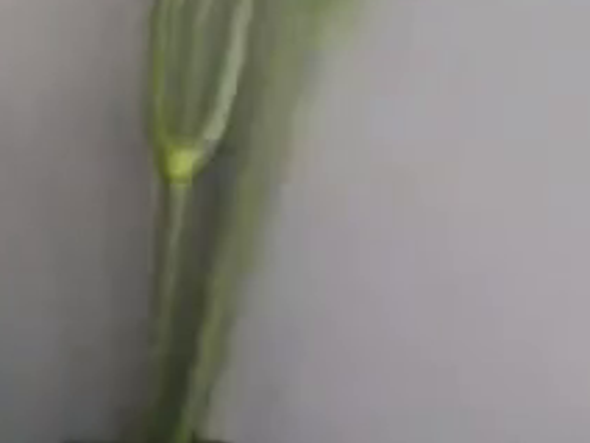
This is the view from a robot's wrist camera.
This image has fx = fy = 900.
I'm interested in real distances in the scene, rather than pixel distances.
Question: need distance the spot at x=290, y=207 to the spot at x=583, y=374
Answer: ~4.7 centimetres

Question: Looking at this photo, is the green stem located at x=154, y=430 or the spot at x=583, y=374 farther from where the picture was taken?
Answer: the spot at x=583, y=374

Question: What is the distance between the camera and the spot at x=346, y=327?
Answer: ~10.8 centimetres

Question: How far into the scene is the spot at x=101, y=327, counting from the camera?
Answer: ~9.6 centimetres

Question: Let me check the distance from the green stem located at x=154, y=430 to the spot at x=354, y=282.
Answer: ~2.9 centimetres

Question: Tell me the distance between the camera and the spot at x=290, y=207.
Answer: ~10.3 centimetres

